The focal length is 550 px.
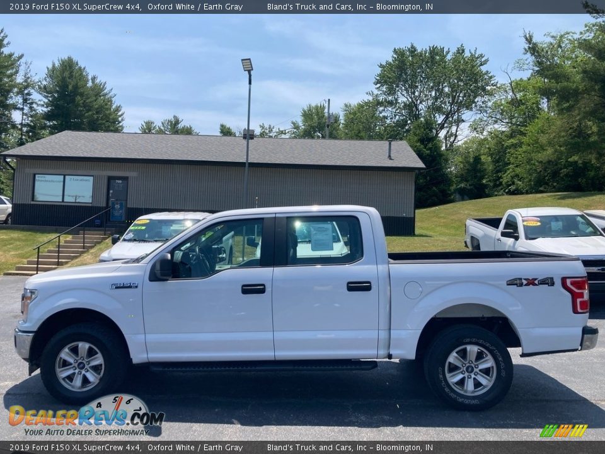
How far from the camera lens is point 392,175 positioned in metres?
26.0

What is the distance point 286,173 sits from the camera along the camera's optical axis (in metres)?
25.9

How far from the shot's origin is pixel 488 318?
575cm

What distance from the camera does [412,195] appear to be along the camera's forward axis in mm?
25984

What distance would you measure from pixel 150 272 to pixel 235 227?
37.3 inches

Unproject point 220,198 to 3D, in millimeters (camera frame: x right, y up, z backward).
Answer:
(-3862, 1347, -25922)

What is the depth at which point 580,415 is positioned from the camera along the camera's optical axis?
5352 mm

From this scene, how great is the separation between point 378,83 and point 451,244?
47104 millimetres

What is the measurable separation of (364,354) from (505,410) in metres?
1.52

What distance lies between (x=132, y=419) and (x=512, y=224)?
33.1ft

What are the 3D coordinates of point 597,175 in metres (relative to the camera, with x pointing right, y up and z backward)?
(21.36, 3.72, -39.94)

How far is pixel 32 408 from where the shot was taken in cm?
541

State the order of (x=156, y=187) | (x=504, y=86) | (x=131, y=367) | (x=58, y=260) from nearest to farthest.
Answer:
1. (x=131, y=367)
2. (x=58, y=260)
3. (x=156, y=187)
4. (x=504, y=86)

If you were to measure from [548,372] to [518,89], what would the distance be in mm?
57408

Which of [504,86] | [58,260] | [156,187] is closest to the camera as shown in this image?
[58,260]

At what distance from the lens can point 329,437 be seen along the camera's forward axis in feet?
15.6

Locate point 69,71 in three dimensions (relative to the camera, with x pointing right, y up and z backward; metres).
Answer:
(-21.60, 14.37, -51.06)

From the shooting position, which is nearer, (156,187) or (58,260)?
(58,260)

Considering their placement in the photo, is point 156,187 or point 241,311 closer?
point 241,311

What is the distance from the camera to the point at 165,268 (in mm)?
5254

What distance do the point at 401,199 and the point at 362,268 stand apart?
21086 millimetres

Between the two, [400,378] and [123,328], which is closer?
[123,328]

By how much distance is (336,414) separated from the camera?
5.31m
